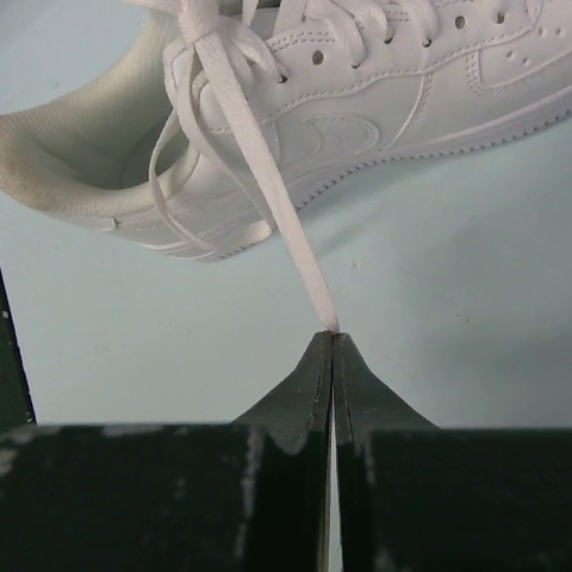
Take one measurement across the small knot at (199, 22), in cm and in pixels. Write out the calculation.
Real size ≈ 1.2 cm
Opposite edges: (179, 22), (218, 22)
Size in pixels = 218 - 179 = 39 px
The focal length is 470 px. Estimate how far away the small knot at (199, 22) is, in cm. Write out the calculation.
Depth = focal length × real size / size in pixels = 470 × 1.2 / 39 = 14.5 cm
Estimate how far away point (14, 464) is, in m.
0.03
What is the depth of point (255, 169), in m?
0.14
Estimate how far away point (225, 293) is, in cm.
26.8
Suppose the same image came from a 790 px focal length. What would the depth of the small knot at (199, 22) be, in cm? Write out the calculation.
Depth = focal length × real size / size in pixels = 790 × 1.2 / 39 = 24.3 cm
